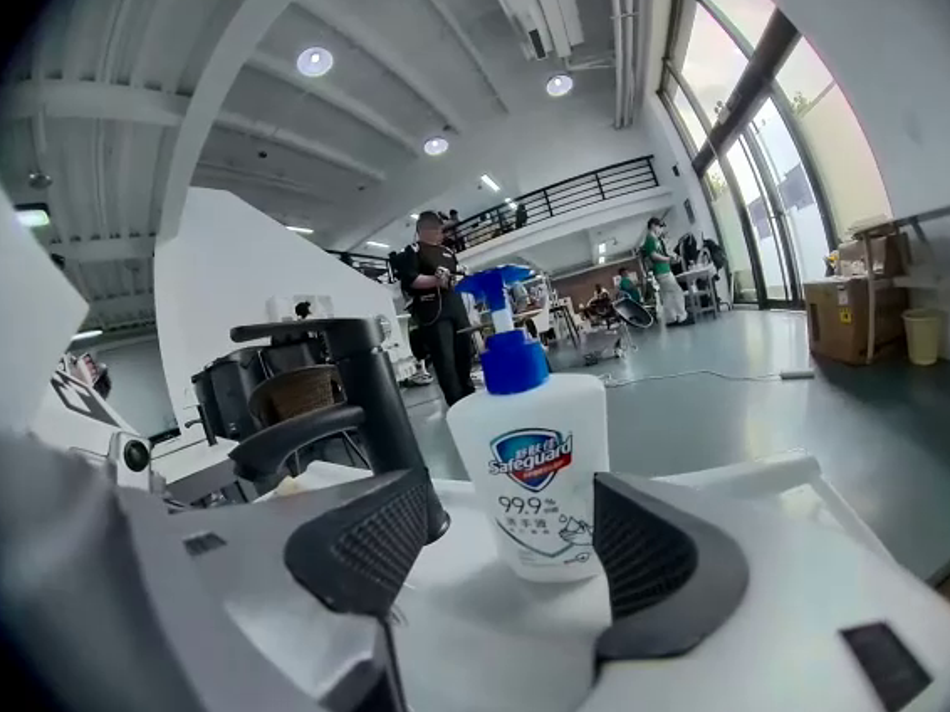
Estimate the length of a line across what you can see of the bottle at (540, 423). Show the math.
True span ~ 7.0 cm
Edges: (451, 428), (605, 420)
Apparent span = sqrt((605 - 451)**2 + (428 - 420)**2) = 154 px
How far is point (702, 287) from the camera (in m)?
3.26
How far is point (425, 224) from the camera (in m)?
1.90
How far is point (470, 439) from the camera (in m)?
0.11
